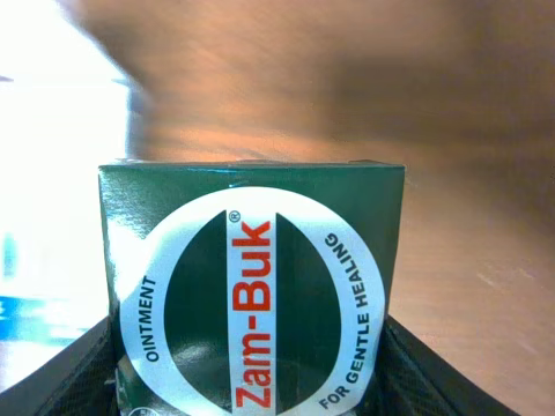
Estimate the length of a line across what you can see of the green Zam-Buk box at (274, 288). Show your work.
Physical span ≈ 5.3 cm
Edges: (109, 289), (389, 288)
Apparent span = √((389 - 109)² + (289 - 288)²) = 280 px
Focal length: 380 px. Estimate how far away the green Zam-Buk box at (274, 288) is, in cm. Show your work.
Distance = focal length × physical span / apparent span = 380 × 5.3 / 280 = 7.2 cm
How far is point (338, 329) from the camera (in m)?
0.072
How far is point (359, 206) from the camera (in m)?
0.068
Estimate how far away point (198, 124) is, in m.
0.259
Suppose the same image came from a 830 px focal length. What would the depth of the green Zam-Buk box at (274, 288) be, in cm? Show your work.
Distance = focal length × physical span / apparent span = 830 × 5.3 / 280 = 15.7 cm
